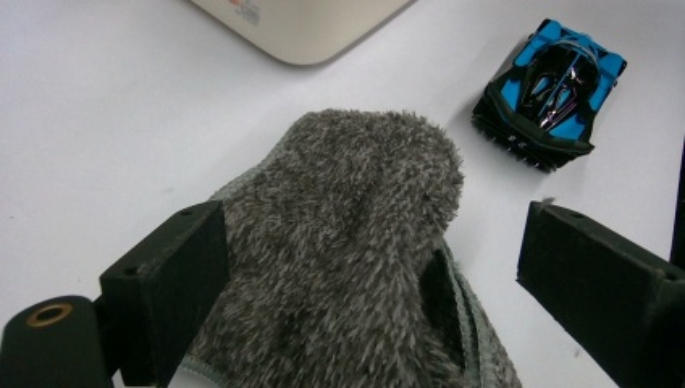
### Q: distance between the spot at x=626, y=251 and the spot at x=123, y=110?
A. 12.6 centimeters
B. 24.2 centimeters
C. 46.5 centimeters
B

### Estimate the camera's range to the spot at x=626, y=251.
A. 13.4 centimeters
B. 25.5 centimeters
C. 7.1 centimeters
C

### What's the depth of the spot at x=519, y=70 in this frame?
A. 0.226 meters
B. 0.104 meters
A

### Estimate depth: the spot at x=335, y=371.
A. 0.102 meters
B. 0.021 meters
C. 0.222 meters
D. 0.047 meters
A

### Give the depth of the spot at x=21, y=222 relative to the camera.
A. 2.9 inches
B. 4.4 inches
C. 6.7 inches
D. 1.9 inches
C

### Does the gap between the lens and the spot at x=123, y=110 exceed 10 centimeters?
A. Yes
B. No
A

